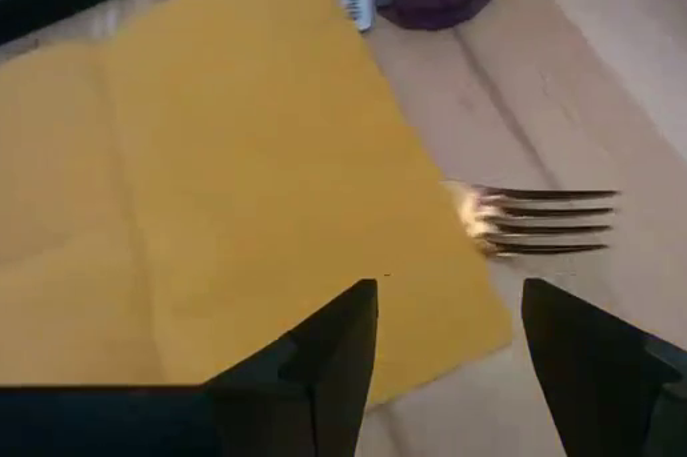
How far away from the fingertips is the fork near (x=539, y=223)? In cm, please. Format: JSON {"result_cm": 6.2}
